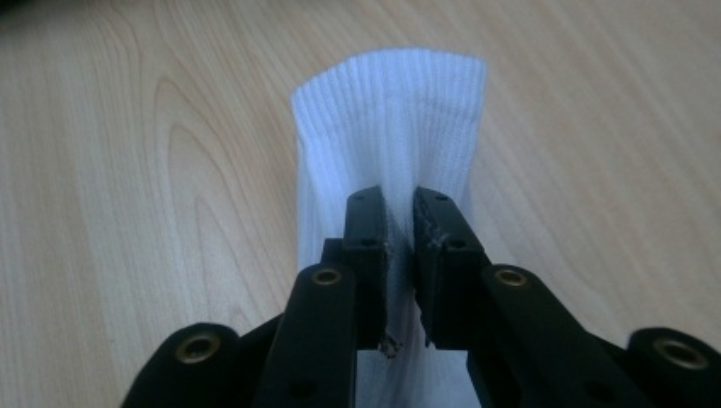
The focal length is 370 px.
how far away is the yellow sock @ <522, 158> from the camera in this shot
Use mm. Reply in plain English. I can't find the yellow sock in this picture.
